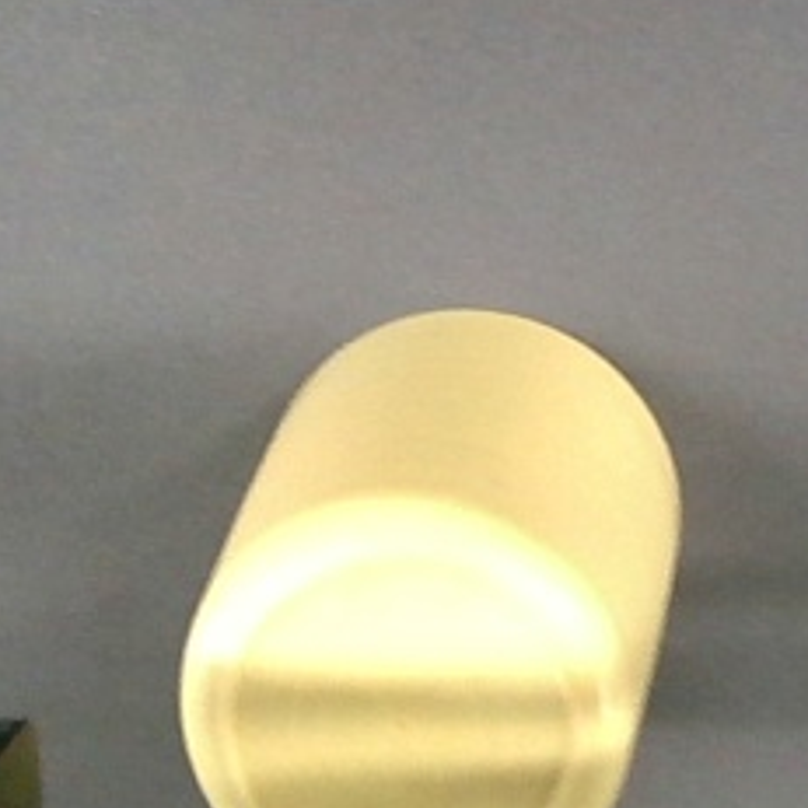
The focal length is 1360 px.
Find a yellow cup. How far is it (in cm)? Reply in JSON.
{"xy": [438, 620], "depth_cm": 16.0}
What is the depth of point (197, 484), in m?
0.248
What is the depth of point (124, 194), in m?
0.241
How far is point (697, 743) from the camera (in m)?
0.251
